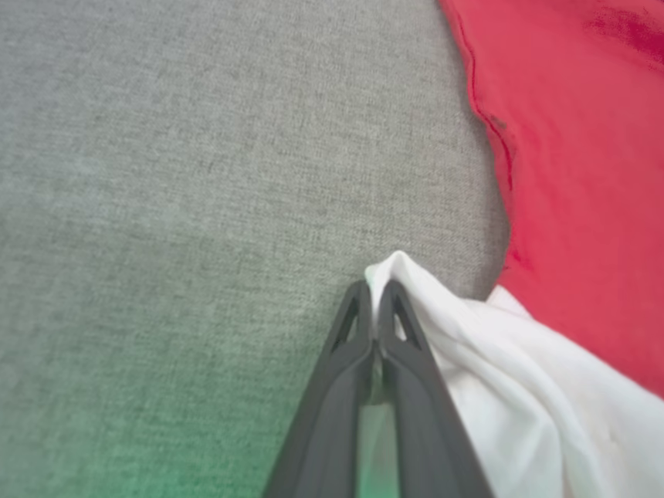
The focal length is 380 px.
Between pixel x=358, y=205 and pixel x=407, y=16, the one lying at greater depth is pixel x=407, y=16.
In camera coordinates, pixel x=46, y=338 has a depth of 0.10 meters.
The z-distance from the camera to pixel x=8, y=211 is 0.11 meters.
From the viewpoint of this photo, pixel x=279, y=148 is 0.13 meters away.
